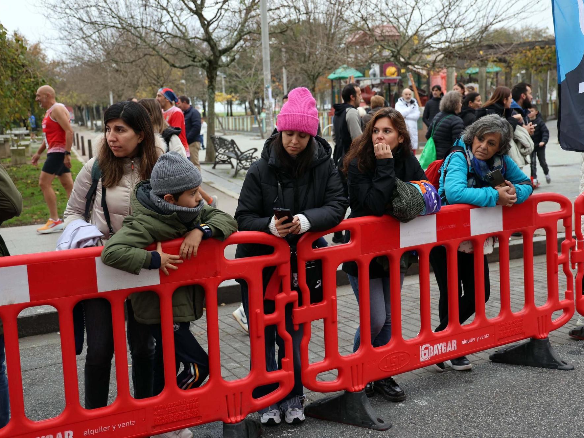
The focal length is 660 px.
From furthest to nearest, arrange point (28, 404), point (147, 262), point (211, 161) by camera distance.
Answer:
point (211, 161) > point (28, 404) > point (147, 262)

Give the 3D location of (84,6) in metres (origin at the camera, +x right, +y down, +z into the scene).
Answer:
(-6.03, -6.20, 19.24)

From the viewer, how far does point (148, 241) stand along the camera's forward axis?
10.2 ft

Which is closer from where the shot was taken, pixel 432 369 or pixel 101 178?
pixel 101 178

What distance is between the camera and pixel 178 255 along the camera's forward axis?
317cm

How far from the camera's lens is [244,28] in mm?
19716

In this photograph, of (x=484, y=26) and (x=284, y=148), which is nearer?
(x=284, y=148)

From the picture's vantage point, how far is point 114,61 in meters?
20.5

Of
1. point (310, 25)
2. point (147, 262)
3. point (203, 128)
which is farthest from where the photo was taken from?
point (203, 128)

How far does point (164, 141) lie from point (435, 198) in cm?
194

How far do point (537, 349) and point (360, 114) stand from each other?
661 cm

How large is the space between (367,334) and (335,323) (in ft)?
0.89

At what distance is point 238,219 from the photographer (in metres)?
3.57

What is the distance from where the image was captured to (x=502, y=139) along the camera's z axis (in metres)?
4.25

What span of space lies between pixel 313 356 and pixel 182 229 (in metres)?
1.90

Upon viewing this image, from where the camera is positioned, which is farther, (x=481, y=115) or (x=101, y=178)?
(x=481, y=115)

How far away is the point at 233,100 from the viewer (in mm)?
78814

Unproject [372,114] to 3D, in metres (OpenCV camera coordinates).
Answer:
(0.50, -0.65, 4.10)

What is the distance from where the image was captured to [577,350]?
15.7 feet

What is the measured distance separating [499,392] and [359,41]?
22.1 m

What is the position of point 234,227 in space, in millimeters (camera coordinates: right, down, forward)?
(-294, 42, 3386)

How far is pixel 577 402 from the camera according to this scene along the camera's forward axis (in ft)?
12.7

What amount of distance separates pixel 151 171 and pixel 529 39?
133 feet
